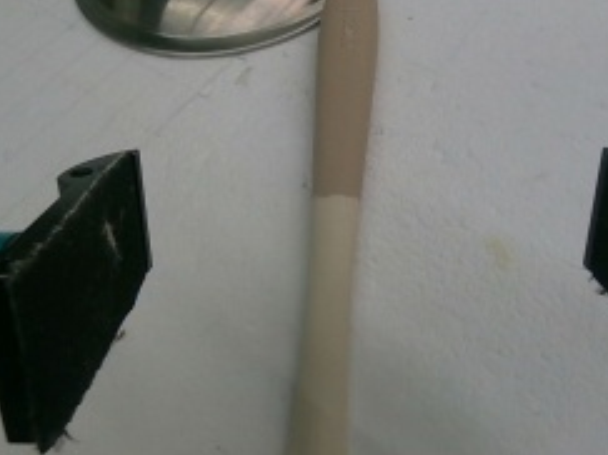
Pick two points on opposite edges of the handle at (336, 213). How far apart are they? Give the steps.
Physical size ≈ 1.5 cm
Edges: (313, 211), (358, 215)
Size in pixels = √((358 − 313)² + (215 − 211)²) = 45 px
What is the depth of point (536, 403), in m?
0.141
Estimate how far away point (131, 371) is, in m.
0.154
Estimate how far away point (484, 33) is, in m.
0.223
